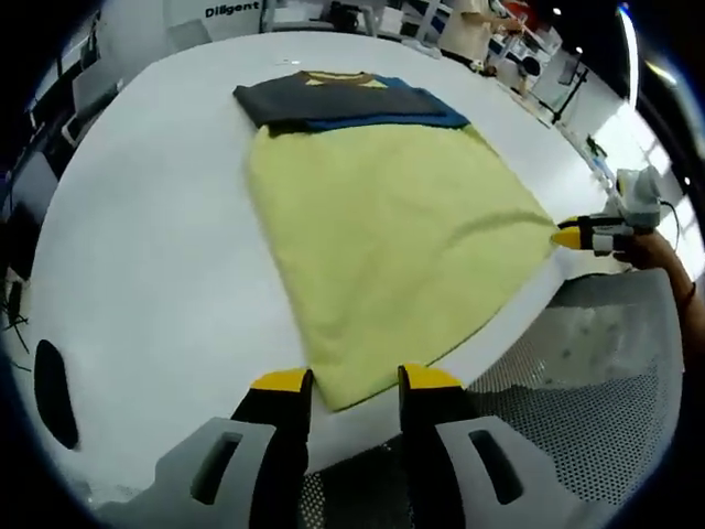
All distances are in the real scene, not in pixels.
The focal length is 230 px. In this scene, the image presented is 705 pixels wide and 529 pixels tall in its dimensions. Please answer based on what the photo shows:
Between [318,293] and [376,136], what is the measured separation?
19.2 cm

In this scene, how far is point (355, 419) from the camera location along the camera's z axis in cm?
11.5

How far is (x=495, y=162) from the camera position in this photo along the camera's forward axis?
28.8 centimetres

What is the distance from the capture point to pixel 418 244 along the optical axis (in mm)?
177

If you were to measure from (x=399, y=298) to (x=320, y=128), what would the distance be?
0.625 feet

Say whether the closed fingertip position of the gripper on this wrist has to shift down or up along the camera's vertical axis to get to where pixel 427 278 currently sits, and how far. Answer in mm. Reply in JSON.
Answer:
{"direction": "up", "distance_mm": 40}

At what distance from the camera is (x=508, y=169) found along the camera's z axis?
0.965 feet

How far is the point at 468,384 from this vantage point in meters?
0.138

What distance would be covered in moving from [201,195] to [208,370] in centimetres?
13.6

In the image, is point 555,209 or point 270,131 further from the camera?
point 555,209

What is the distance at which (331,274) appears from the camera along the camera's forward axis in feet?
0.492

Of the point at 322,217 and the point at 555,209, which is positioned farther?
the point at 555,209

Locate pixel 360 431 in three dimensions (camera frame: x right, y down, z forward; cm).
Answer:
(0.2, 9.7, 11.2)

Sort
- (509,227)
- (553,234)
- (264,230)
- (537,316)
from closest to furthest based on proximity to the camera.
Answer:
(264,230)
(537,316)
(509,227)
(553,234)

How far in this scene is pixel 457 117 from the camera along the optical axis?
0.313 m

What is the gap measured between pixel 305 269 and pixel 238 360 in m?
0.072

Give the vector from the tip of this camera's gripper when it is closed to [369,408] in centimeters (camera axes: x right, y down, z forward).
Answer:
(0.9, 3.4, -0.5)

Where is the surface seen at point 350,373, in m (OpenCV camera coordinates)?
(-0.004, 0.063, 0.126)

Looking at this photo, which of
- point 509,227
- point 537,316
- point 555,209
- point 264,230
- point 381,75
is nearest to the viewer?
point 264,230

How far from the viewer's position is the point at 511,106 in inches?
25.54

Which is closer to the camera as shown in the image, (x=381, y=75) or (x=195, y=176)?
(x=195, y=176)

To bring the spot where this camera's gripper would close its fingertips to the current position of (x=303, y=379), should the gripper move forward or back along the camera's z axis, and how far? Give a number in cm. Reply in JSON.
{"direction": "back", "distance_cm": 2.9}

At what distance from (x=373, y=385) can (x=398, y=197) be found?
0.489 ft

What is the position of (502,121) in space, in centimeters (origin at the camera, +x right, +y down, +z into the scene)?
(37.9, -37.3, 43.9)

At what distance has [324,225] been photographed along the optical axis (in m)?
0.165

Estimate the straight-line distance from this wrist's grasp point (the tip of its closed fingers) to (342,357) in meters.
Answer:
0.009

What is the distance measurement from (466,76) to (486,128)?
0.646m
